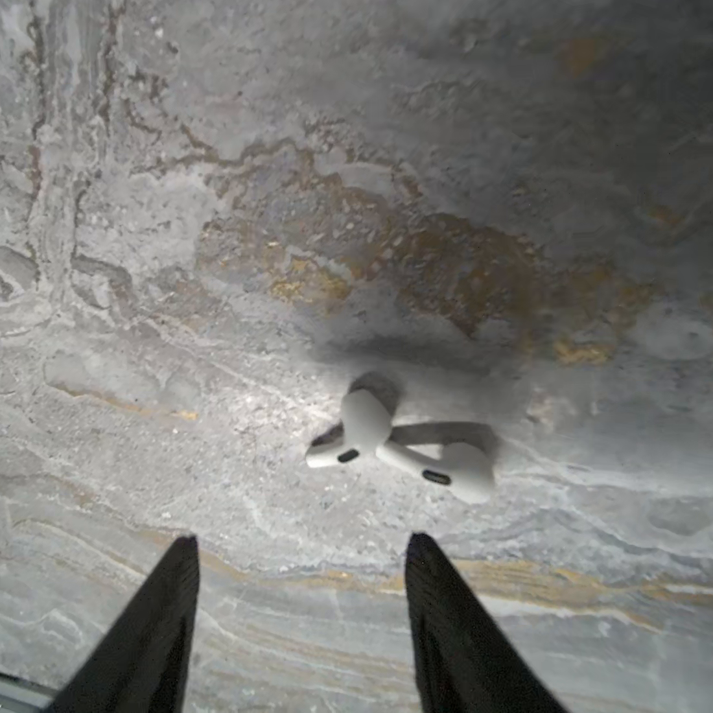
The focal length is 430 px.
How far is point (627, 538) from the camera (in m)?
0.119
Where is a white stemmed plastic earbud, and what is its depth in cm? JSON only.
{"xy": [365, 417], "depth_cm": 13.0}
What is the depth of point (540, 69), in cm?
10.0
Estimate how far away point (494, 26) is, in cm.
10.0
